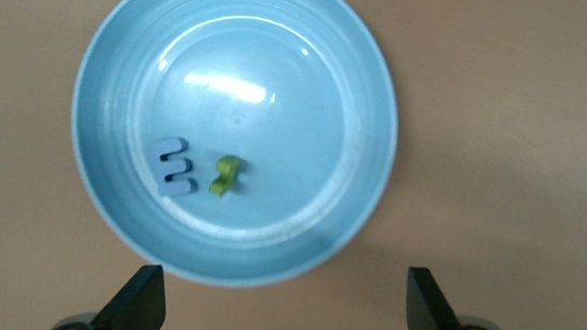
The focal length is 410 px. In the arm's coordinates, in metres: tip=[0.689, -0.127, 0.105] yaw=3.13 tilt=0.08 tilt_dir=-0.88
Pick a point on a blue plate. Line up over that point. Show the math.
Blue plate: pixel (230, 55)
Where the gripper would land: (303, 227)
Gap right in the image: about -0.045 m
Gap up in the image: about 0.110 m
Image right, in the arm's axes = (cos(yaw), sin(yaw)) = (cos(3.13), sin(3.13)) = (-1.000, 0.012)
Image up, in the arm's axes = (-sin(yaw), cos(yaw)) = (-0.012, -1.000)
Move = gap right * image right + gap up * image up = -0.045 * (-1.000, 0.012) + 0.110 * (-0.012, -1.000) = (0.044, -0.111) m
Goal = tip + move = (0.689, -0.127) + (0.044, -0.111) = (0.733, -0.238) m
Distance to move = sqrt(0.044^2 + (-0.111)^2) = 0.119 m
Lined up before moving (within 0.02 m)? 0.119 >= 0.02, so no
